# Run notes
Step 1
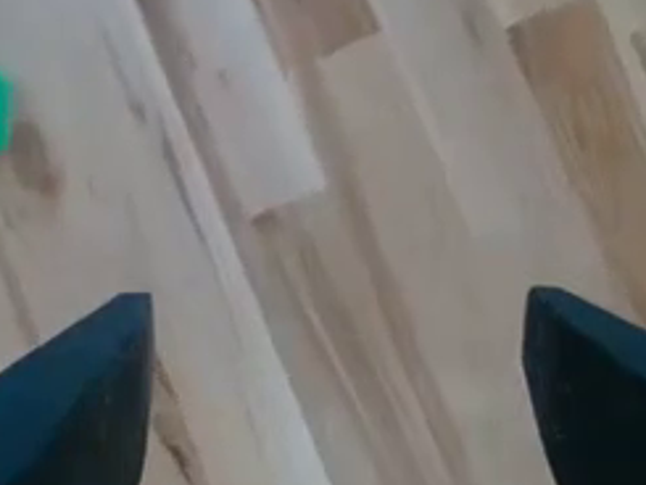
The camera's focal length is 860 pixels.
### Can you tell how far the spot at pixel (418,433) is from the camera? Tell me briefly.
About 34.4 cm from the camera.

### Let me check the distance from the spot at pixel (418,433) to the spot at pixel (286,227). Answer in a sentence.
That's roughly 9.6 cm.

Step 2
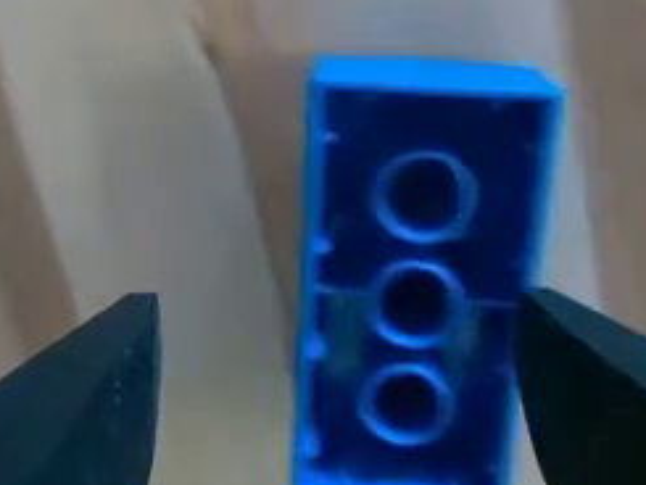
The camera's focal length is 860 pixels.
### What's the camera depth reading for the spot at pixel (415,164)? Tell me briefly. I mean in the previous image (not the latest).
34.5 cm.

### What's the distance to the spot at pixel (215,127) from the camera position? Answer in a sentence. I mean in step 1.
It's 34.6 cm away.

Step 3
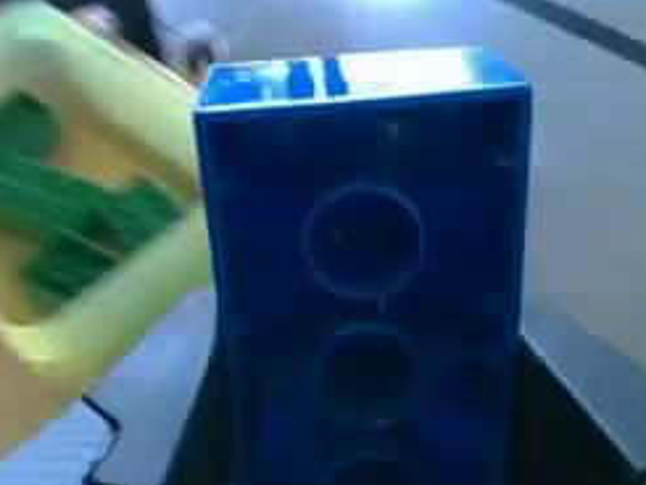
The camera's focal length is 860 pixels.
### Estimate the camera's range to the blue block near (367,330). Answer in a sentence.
I'd estimate 8.4 cm.

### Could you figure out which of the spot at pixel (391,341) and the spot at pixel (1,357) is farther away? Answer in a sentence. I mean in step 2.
I think the spot at pixel (1,357).

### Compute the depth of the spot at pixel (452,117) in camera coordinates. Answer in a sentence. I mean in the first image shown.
Its depth is about 34.5 cm.

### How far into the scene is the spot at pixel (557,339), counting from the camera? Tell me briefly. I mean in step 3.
Around 9.1 cm.

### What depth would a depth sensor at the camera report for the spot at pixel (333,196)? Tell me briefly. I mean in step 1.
34.5 cm from the camera.

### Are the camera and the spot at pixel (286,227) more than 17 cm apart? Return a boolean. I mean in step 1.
true

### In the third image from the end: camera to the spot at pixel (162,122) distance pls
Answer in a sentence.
The spot at pixel (162,122) sits about 34.7 cm away.

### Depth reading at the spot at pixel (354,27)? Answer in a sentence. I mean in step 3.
I'd estimate 196.0 cm.

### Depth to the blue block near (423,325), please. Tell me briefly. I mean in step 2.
Maybe 12.5 cm.

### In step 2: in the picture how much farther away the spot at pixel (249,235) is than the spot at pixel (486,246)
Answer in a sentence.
It's 2.4 cm deeper.

